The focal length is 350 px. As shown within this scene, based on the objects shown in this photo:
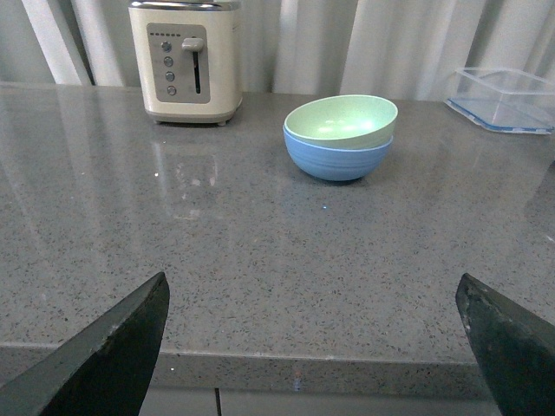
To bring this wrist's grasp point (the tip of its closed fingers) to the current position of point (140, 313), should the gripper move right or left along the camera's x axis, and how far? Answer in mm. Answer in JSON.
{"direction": "left", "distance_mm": 41}

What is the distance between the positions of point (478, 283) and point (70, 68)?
0.92 meters

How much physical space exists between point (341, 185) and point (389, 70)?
480mm

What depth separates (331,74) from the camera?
2.575 ft

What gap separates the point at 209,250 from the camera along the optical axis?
0.31m

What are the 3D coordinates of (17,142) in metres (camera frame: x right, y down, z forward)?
(-0.382, -0.104, 0.505)

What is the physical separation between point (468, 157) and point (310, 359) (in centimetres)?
44.2

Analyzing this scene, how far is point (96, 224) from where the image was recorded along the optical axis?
0.34m

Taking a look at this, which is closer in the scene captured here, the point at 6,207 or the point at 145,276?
the point at 145,276

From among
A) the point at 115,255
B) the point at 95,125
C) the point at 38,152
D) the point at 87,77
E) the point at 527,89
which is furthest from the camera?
the point at 87,77

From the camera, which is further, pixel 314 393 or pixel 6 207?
pixel 6 207

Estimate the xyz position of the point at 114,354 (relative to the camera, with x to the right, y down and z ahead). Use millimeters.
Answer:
(-34, 29, 72)

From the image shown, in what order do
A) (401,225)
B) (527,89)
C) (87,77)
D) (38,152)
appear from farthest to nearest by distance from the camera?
(87,77) > (527,89) > (38,152) > (401,225)

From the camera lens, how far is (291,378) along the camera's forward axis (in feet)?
0.76

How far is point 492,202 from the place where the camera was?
0.41 m

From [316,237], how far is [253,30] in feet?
1.88

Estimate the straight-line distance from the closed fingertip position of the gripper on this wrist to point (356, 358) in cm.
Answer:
14.9

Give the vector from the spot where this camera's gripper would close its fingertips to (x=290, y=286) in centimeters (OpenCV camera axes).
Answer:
(0.1, 3.7, 17.3)

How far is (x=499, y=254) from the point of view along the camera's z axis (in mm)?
322

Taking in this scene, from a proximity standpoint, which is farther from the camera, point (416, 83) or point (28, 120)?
point (416, 83)

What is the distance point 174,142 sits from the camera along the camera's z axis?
519 millimetres

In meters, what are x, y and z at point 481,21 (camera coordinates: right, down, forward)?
(0.424, -0.399, 0.711)

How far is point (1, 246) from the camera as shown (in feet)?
1.00

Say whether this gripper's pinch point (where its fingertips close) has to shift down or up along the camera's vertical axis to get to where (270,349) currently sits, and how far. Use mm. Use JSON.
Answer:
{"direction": "down", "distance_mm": 69}

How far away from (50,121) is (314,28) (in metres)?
0.53

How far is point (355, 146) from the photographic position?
0.38 m

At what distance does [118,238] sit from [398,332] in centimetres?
25.2
